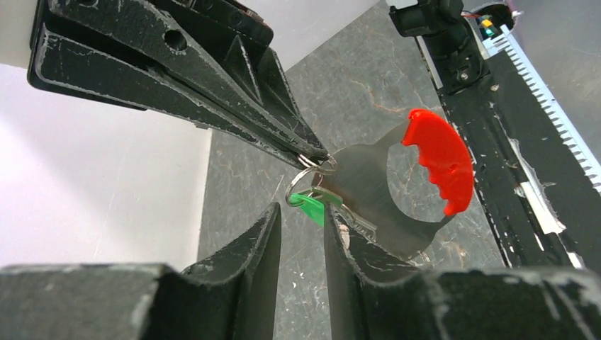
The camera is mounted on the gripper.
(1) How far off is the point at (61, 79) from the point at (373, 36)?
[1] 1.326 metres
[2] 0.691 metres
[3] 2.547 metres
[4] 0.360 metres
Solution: [2] 0.691 metres
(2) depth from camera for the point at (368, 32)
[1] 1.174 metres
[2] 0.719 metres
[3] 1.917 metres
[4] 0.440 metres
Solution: [2] 0.719 metres
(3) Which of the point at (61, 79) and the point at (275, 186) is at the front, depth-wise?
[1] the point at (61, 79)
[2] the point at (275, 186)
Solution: [1] the point at (61, 79)
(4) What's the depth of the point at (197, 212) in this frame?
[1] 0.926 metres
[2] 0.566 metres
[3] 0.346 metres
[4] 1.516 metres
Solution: [1] 0.926 metres
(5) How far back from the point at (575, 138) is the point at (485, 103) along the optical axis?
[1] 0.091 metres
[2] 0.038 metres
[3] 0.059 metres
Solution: [1] 0.091 metres
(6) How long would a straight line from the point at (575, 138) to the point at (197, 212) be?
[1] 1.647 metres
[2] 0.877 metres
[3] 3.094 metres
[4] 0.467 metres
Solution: [2] 0.877 metres
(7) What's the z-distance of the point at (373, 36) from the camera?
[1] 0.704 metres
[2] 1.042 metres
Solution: [1] 0.704 metres
